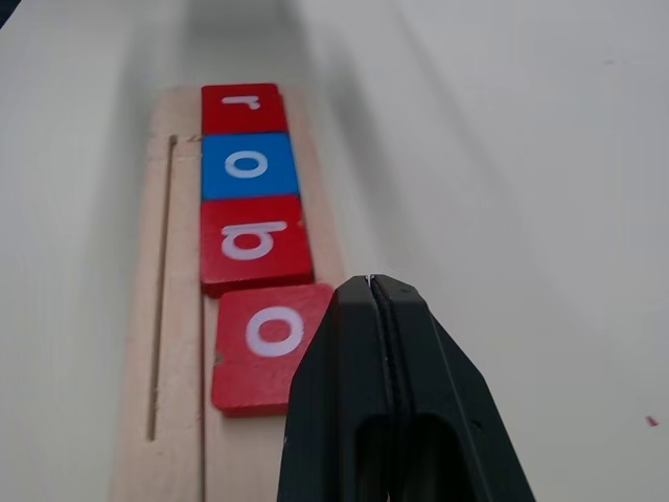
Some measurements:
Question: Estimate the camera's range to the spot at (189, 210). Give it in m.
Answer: It's 0.14 m away.

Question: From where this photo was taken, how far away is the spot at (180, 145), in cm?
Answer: Roughly 15 cm from the viewpoint.

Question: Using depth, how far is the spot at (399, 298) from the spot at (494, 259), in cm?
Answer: I get 9 cm.

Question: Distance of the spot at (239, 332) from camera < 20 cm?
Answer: yes

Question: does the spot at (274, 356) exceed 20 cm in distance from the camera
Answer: no

